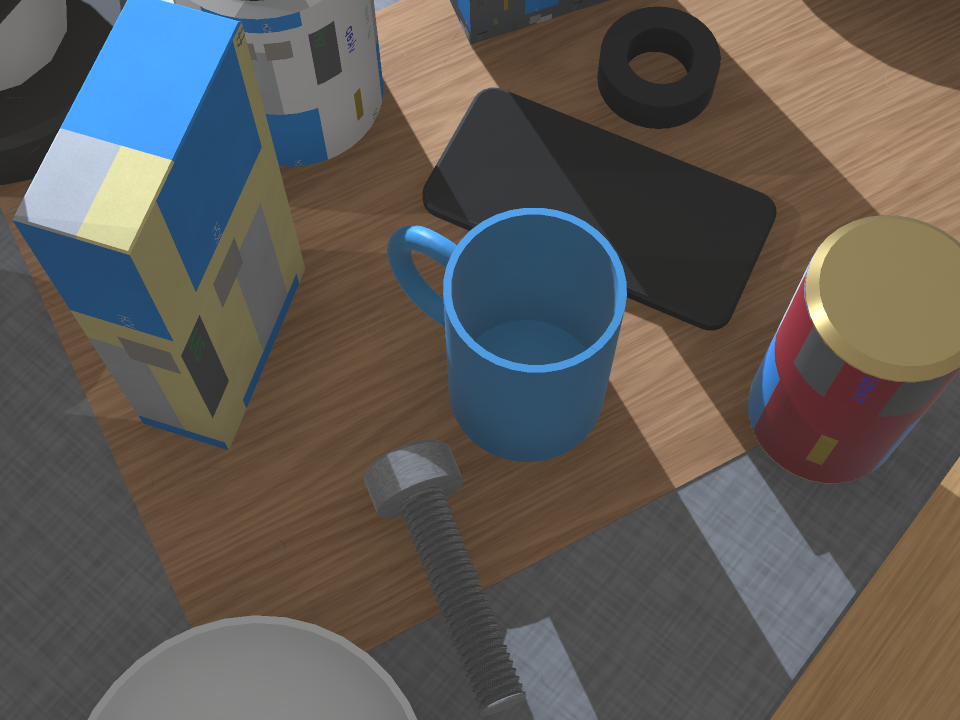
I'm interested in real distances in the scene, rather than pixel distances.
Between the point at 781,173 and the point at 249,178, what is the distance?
0.870 feet

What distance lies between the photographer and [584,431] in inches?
22.82

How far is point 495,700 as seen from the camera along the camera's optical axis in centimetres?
52.3

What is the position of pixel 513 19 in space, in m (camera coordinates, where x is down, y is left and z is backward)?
(-0.166, -0.016, -0.666)

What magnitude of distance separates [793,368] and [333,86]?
232 mm

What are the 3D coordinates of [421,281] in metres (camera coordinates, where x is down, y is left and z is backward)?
(-0.033, 0.025, -0.580)

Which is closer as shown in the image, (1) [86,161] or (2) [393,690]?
(1) [86,161]

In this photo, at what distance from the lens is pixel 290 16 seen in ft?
1.768

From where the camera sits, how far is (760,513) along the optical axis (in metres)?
0.578

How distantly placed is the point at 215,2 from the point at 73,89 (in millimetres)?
118

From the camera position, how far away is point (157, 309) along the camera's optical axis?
45.8cm

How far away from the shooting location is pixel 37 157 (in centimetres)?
62.5

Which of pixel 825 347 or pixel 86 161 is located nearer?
pixel 86 161

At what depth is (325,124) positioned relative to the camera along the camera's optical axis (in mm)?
614

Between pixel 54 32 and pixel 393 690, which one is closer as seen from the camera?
pixel 393 690

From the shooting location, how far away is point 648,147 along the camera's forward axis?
0.641m

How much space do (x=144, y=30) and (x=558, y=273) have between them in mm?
194
